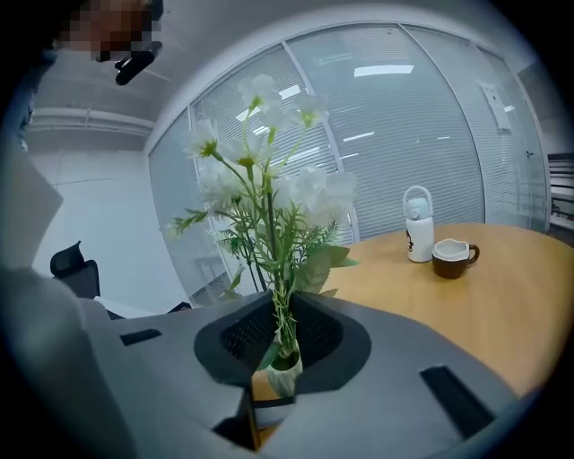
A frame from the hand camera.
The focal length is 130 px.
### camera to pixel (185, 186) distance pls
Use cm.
114.1 centimeters

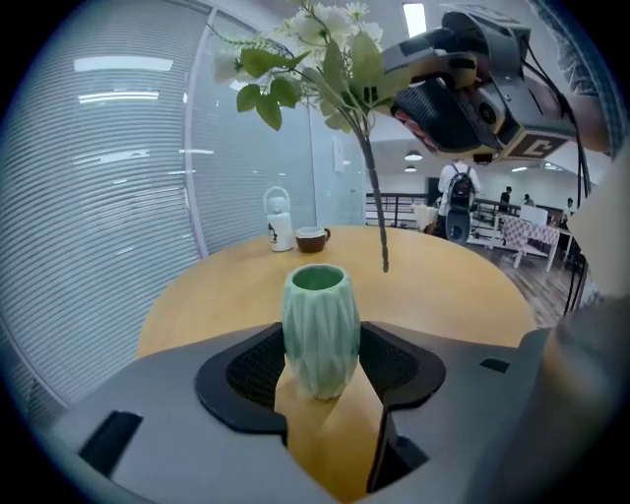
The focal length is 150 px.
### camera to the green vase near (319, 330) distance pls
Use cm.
7.1 centimeters

